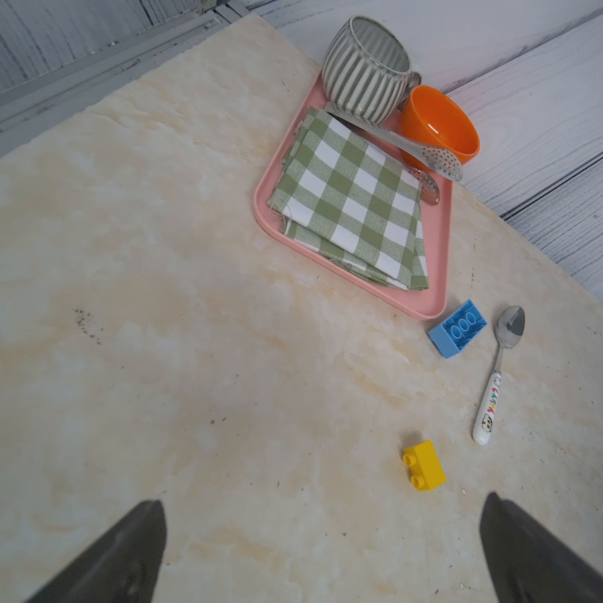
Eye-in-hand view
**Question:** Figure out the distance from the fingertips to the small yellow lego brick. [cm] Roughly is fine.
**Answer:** It's 19 cm.

